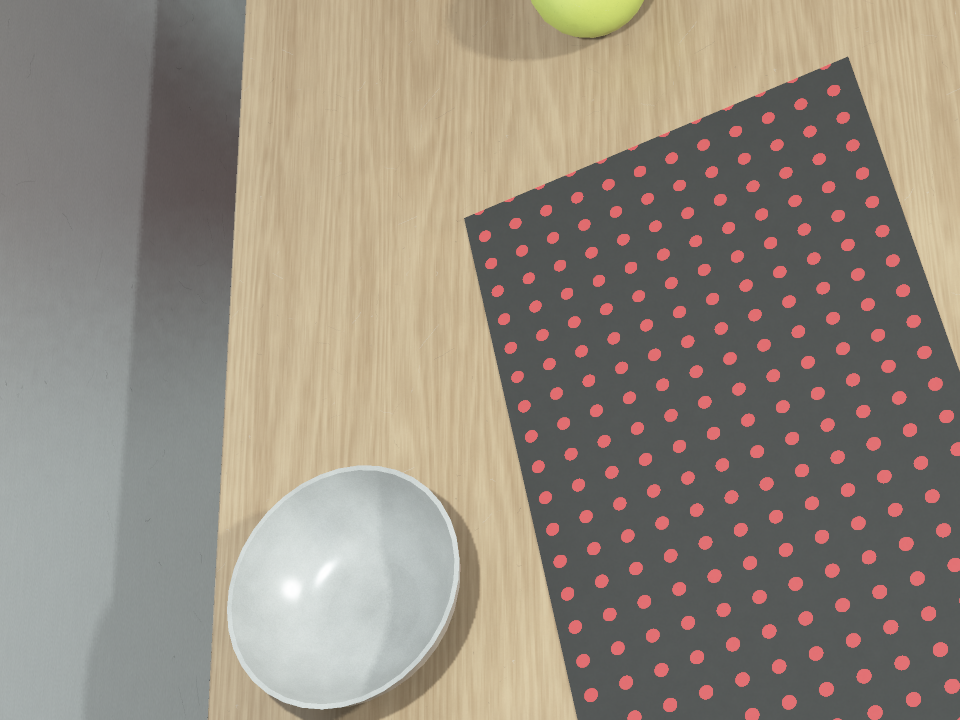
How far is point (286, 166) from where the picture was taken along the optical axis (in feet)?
5.071

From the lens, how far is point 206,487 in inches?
67.46

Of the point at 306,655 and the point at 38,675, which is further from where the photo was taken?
the point at 38,675

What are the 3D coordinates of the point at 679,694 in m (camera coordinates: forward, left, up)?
(1.260, -0.108, -0.182)

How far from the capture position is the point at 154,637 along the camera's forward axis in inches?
63.02

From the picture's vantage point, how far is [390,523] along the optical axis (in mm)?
1370

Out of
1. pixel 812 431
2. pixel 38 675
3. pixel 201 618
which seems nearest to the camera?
pixel 812 431

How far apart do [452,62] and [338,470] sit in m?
0.315

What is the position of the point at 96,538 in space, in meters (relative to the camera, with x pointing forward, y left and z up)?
(1.555, 0.257, -0.120)

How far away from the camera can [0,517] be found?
4.770ft

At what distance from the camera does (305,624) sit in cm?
137.1

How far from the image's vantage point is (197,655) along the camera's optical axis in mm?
1652

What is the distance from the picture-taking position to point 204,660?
166.0 centimetres

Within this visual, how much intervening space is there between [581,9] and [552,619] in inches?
15.14

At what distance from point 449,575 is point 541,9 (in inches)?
14.54

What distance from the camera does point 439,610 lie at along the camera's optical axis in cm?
133.4

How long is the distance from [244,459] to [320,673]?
0.553ft

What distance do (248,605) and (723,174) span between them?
38.3cm

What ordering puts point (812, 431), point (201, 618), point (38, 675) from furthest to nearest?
point (201, 618) > point (38, 675) > point (812, 431)

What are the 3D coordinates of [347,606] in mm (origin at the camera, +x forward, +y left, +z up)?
(1368, 78, -145)

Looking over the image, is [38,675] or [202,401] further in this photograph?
[202,401]

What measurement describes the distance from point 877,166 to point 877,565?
0.250m
